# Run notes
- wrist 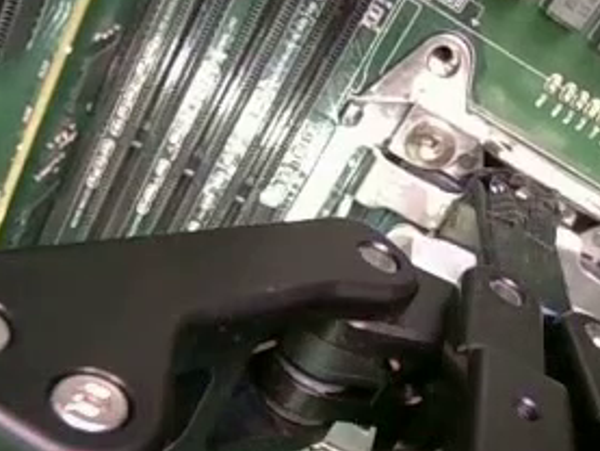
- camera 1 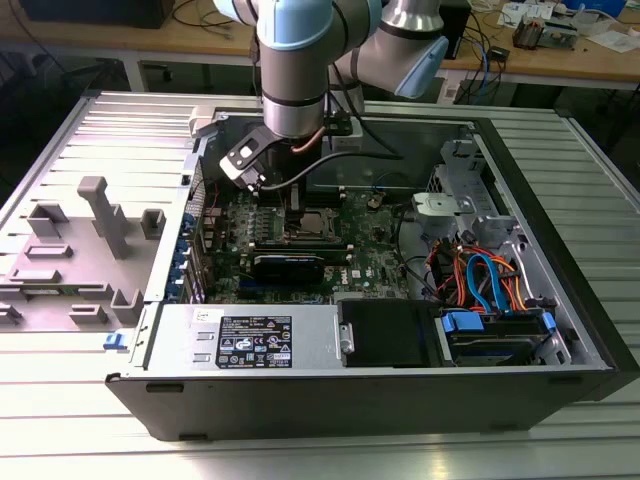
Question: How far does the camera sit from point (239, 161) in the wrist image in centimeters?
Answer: 16.1 cm

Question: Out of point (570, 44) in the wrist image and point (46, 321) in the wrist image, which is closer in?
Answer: point (46, 321) in the wrist image

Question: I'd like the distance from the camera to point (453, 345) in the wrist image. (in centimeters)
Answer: 10.8 cm

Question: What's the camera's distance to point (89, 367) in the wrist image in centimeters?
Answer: 7.7 cm

